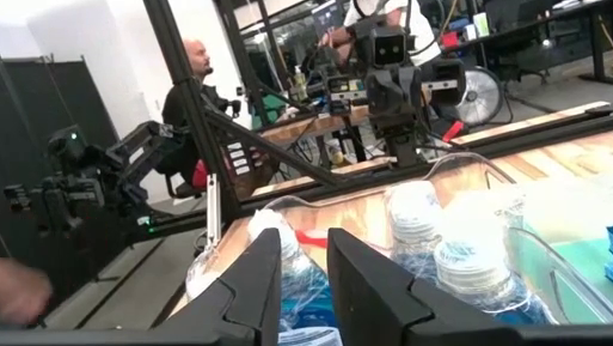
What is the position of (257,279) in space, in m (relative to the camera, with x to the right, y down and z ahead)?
(-0.010, 0.021, 0.074)

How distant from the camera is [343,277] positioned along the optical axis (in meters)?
0.091

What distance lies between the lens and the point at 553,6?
3641 millimetres

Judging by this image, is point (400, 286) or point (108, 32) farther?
point (108, 32)

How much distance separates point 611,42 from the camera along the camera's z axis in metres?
3.633

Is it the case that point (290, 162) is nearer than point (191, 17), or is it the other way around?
point (290, 162)

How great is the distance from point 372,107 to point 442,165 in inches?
9.11

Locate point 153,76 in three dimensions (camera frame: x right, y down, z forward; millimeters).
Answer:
(-1452, -917, 3612)

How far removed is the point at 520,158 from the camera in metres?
0.682

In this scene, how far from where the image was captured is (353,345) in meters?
0.086

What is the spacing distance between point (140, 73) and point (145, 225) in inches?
122.53

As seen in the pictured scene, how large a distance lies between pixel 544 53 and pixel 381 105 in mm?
4140

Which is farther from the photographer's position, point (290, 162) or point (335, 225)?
point (290, 162)

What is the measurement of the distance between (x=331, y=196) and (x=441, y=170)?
0.674ft

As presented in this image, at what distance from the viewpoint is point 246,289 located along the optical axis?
0.229ft

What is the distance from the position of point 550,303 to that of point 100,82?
3974 millimetres

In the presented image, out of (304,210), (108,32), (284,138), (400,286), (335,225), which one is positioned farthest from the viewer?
(108,32)

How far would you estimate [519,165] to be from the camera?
2.151ft

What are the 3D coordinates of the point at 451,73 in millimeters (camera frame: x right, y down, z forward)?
(194, -134, 546)

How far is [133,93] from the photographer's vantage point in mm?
3600

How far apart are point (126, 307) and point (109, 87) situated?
7.135ft

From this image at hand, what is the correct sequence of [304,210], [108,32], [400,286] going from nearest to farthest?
[400,286] < [304,210] < [108,32]

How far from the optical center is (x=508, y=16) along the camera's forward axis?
145.68 inches
